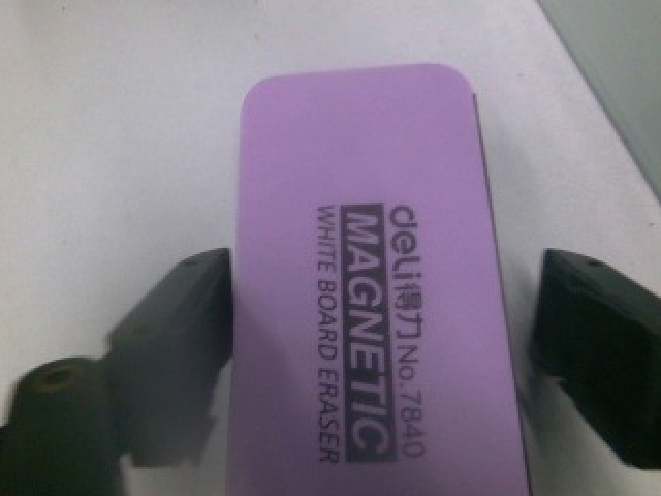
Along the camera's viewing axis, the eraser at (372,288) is 0.072 m out.
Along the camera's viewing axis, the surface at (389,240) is 0.074 m out.
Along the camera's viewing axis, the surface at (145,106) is 0.137 m out.
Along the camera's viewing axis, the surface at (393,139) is 0.080 m out.
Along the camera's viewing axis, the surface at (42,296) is 0.122 m out.
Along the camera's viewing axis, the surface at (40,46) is 0.149 m out.
